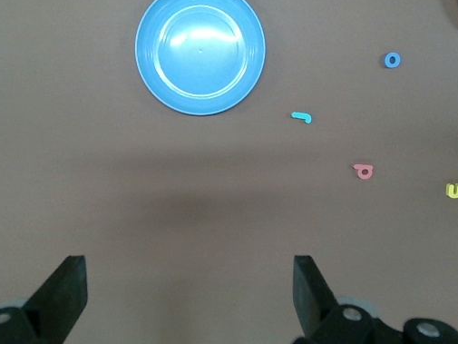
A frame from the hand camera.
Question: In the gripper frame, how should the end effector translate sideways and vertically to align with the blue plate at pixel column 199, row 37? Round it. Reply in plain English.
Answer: The gripper should go 1 cm to the left and 17 cm up.

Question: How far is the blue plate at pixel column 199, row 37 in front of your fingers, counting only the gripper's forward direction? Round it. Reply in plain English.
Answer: 40 cm more.

